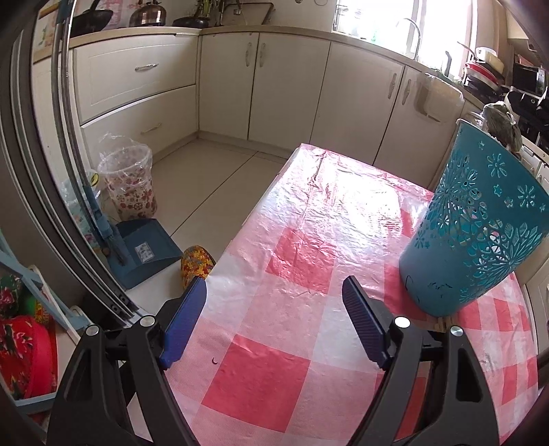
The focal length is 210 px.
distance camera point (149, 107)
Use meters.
0.805 meters

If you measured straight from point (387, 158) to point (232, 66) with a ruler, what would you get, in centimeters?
99.0 centimeters

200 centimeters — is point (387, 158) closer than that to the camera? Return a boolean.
true

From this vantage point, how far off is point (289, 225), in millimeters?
203 millimeters

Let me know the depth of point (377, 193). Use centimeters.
28.0 centimeters

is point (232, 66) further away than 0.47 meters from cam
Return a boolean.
true

